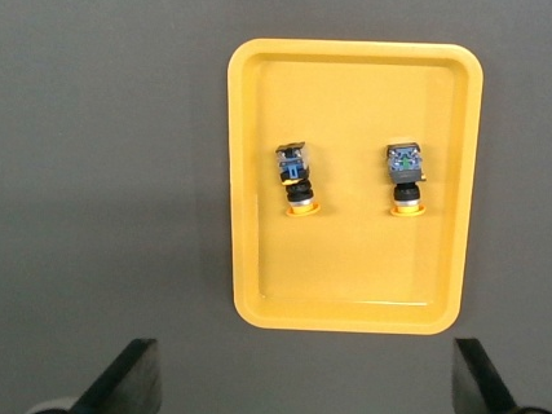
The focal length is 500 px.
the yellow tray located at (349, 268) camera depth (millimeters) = 603
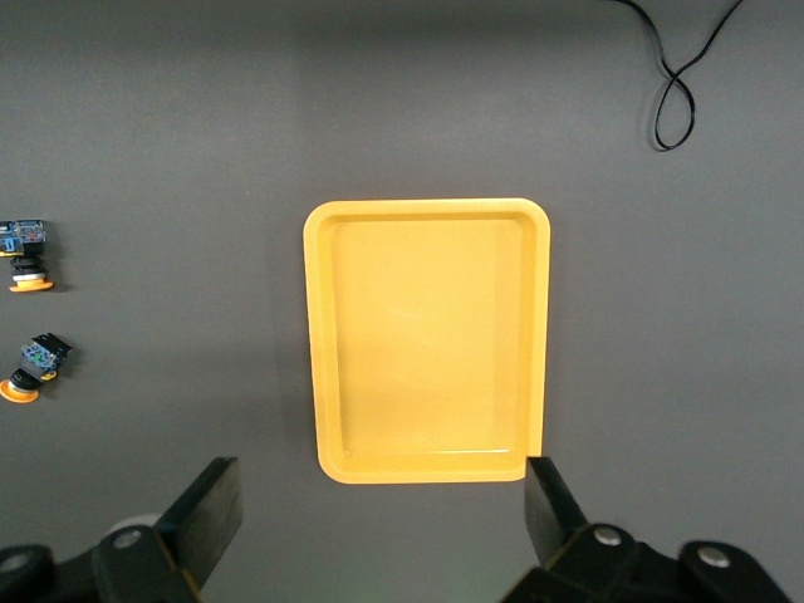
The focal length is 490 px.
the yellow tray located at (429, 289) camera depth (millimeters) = 559
